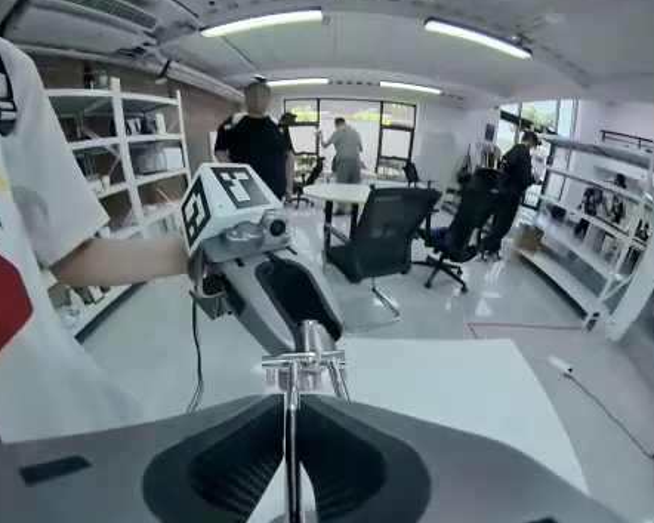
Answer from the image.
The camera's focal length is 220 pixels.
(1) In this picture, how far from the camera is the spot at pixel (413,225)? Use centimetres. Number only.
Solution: 139.1
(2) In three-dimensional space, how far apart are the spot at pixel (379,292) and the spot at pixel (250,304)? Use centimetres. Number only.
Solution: 193.5
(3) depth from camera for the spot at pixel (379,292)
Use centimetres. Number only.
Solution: 203.3
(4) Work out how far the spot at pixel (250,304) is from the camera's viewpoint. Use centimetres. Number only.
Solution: 19.4
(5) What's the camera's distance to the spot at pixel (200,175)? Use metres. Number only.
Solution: 0.199
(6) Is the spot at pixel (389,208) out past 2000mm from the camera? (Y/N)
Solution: N
